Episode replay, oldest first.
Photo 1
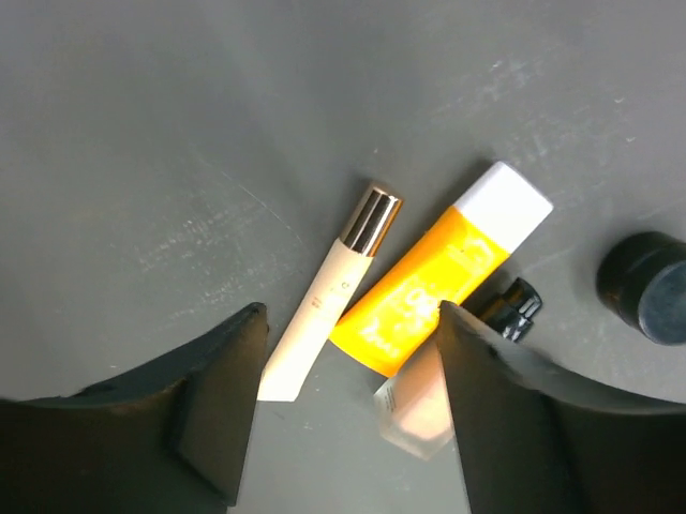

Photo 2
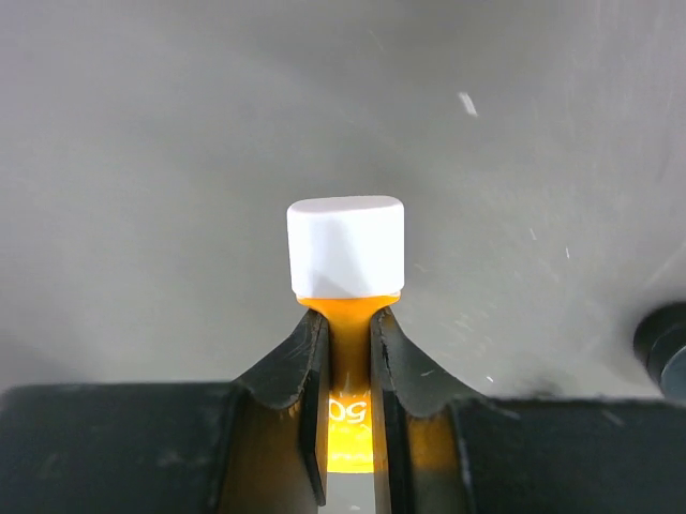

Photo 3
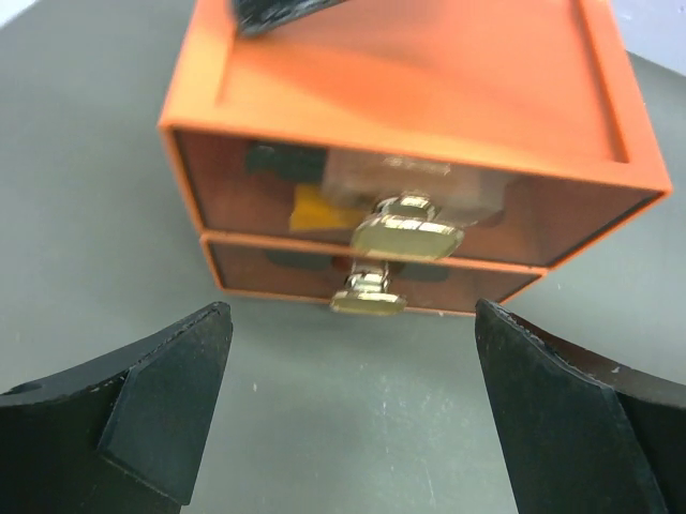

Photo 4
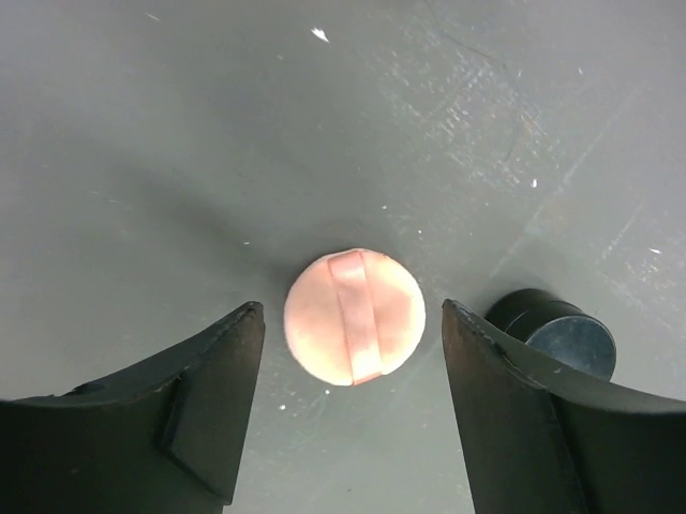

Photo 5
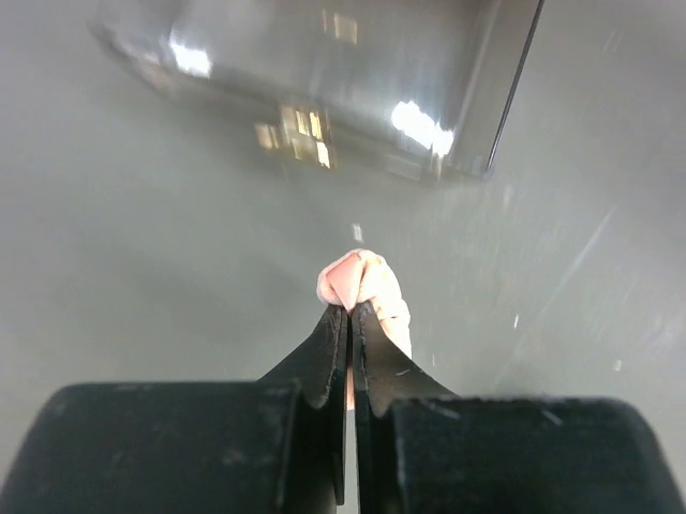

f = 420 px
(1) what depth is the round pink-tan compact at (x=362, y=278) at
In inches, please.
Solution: 5.6 inches
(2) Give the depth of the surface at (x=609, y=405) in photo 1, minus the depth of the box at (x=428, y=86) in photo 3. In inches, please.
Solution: -3.3 inches
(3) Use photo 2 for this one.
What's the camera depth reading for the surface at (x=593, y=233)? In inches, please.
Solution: 7.9 inches
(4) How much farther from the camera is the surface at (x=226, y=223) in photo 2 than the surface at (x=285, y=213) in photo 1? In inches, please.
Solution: 2.5 inches
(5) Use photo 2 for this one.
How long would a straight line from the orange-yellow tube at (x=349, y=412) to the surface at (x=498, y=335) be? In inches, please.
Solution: 5.2 inches
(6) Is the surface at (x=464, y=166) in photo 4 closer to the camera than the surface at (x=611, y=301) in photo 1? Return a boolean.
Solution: true
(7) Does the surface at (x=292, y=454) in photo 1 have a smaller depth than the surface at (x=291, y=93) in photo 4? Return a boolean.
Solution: false
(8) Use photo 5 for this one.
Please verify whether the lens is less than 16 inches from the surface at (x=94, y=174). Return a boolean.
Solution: true
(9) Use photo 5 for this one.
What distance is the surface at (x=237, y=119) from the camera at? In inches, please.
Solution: 9.0 inches
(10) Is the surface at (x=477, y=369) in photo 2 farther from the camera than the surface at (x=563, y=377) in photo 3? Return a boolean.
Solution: true
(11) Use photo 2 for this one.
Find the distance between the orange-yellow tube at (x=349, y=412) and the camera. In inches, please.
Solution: 5.1 inches
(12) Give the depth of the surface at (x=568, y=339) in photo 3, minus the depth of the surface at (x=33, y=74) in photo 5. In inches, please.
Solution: 2.1 inches
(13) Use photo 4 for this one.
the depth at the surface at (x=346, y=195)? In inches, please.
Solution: 6.7 inches
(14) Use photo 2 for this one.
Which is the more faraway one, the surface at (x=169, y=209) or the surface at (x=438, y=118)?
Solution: the surface at (x=169, y=209)
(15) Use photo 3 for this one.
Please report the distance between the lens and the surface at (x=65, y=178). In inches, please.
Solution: 10.4 inches
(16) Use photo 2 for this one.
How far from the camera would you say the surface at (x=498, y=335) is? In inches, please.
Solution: 9.1 inches
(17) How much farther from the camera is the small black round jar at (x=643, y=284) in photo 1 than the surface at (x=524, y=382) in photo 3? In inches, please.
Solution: 3.1 inches
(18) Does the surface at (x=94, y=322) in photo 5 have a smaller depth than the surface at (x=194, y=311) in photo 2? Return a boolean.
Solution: true
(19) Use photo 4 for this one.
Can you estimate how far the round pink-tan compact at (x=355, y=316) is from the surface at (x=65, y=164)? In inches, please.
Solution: 4.9 inches
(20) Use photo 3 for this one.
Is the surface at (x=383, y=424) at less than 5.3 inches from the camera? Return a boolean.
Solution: false
